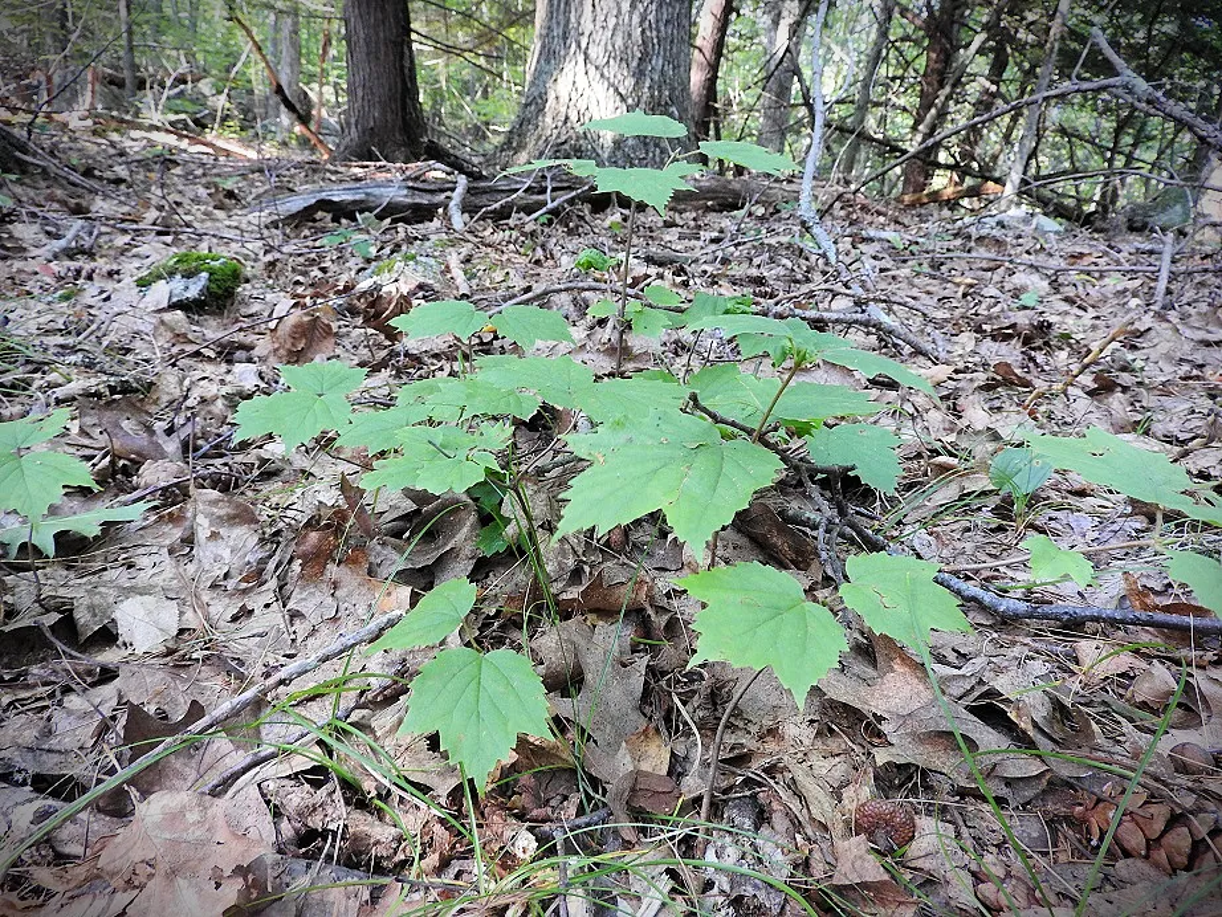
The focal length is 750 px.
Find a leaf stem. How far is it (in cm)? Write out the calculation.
Pixel: (624, 290)
Edge pixels: (616, 374), (634, 200)
Apparent size = sqrt((634 - 616)^2 + (374 - 200)^2) = 175 px
True size ≈ 12.0 cm
Distance from the camera = focal length * true size / apparent size = 750 * 12.0 / 175 = 51.4 cm
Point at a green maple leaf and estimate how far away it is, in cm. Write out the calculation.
Pixel: (805, 345)
Edge pixels: (688, 323), (932, 387)
Apparent size = sqrt((932 - 688)^2 + (387 - 323)^2) = 252 px
True size ≈ 11.9 cm
Distance from the camera = focal length * true size / apparent size = 750 * 11.9 / 252 = 35.4 cm
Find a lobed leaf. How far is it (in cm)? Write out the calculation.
Pixel: (765, 624)
Edge pixels: (680, 579), (835, 663)
Apparent size = sqrt((835 - 680)^2 + (663 - 579)^2) = 176 px
True size ≈ 6.7 cm
Distance from the camera = focal length * true size / apparent size = 750 * 6.7 / 176 = 28.6 cm
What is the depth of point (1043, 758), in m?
0.34
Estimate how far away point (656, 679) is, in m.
0.38
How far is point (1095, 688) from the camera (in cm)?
36.7
